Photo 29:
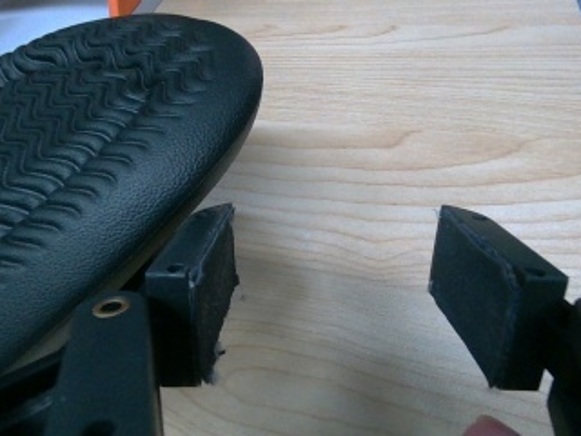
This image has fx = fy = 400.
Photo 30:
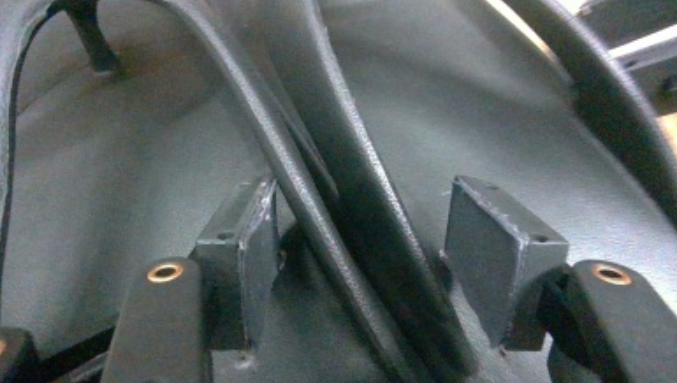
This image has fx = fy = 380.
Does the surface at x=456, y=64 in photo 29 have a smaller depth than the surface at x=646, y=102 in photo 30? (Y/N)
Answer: N
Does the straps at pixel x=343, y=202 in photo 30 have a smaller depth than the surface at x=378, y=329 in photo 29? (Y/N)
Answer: Y
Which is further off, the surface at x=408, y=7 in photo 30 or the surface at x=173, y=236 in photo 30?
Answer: the surface at x=408, y=7 in photo 30
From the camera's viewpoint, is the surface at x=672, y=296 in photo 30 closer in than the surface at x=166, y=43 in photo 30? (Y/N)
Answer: Y
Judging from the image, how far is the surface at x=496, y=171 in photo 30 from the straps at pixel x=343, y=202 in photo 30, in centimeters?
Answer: ~7.1 centimeters
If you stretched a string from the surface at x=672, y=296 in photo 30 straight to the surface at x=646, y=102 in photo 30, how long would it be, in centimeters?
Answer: ~6.5 centimeters
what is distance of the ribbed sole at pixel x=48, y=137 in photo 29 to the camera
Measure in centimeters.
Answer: ~10.4 centimeters
